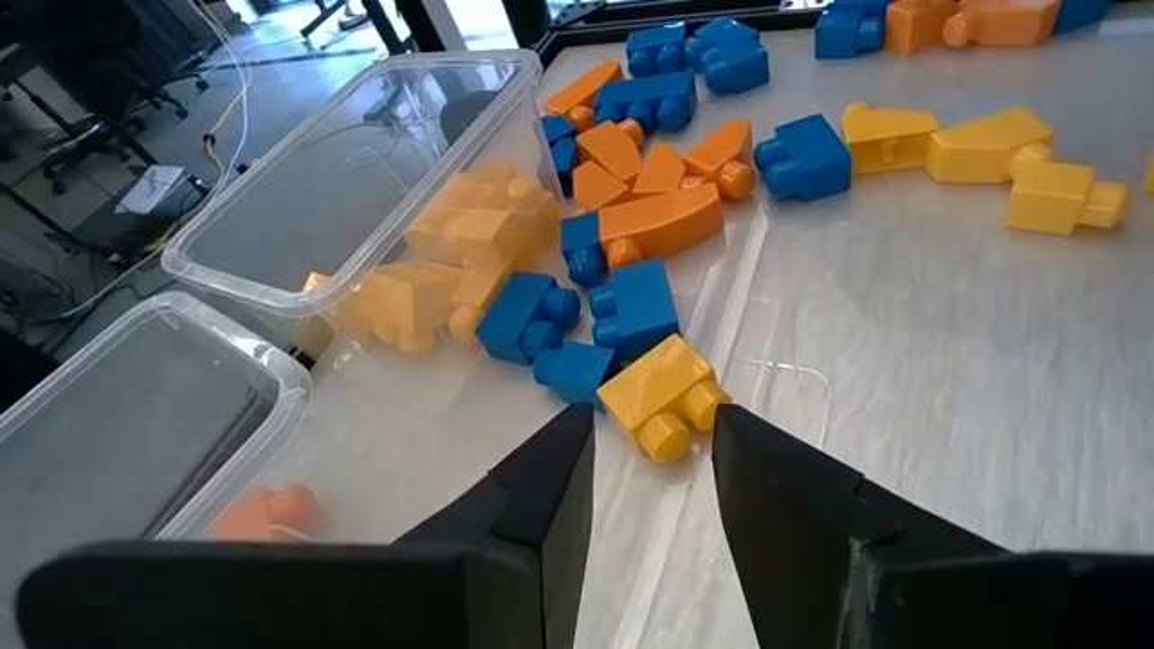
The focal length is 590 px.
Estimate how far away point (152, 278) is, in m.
2.461
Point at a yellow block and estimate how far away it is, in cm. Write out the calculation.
Location: (662, 393)
Opposite edges: (629, 432), (707, 363)
Size in the image = √((707 − 629)² + (432 − 363)²) = 104 px
Physical size ≈ 6.2 cm
Distance from the camera = focal length × physical size / size in the image = 590 × 6.2 / 104 = 35.2 cm
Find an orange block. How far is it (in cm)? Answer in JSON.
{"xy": [718, 159], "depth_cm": 46.5}
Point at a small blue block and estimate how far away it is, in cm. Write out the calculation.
Location: (631, 300)
Opposite edges: (596, 321), (673, 300)
Size in the image = √((673 − 596)² + (321 − 300)²) = 80 px
Physical size ≈ 5.7 cm
Distance from the camera = focal length × physical size / size in the image = 590 × 5.7 / 80 = 42.0 cm
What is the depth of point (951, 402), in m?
0.323
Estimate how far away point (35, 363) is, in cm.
218.6
